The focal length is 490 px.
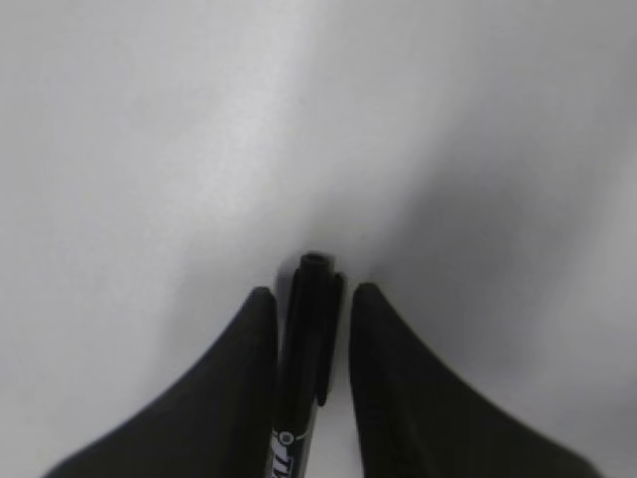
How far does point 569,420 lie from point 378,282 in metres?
0.065

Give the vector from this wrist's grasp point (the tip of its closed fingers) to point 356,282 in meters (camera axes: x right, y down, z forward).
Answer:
(0.011, -0.009, 0.006)

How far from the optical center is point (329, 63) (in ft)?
0.369

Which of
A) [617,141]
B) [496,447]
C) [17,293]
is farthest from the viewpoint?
[17,293]

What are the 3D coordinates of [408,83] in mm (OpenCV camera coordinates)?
(20, -32, 113)

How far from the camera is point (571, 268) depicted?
12.2 centimetres

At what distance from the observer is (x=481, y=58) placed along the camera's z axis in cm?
11.0

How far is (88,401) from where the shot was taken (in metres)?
0.142

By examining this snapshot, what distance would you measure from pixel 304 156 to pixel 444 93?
0.117 ft

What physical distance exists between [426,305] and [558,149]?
0.162ft

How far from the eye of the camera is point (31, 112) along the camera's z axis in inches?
4.73

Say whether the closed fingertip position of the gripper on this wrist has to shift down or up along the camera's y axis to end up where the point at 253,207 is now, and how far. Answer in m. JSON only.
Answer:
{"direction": "up", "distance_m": 0.029}

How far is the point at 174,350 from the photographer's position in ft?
0.444

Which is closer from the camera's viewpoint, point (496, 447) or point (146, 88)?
point (496, 447)

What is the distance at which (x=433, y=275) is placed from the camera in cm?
12.5

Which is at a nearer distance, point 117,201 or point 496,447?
point 496,447

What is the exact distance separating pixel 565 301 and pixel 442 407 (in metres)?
0.070

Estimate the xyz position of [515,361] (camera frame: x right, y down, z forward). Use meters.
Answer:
(0.051, 0.037, 0.130)

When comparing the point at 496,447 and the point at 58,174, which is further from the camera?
the point at 58,174

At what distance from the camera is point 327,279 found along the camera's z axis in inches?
4.78

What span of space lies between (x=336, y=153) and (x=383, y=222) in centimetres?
2.1

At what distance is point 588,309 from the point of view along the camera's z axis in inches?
4.90

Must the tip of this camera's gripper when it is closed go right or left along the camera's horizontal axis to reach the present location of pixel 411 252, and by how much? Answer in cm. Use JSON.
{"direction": "right", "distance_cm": 2.4}

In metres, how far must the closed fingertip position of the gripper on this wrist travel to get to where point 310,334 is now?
0.004

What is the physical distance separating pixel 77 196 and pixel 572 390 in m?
0.139

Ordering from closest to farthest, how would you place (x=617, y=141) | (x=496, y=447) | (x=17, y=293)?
1. (x=496, y=447)
2. (x=617, y=141)
3. (x=17, y=293)

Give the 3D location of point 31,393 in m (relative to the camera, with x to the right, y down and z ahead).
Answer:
(-0.084, 0.050, 0.143)
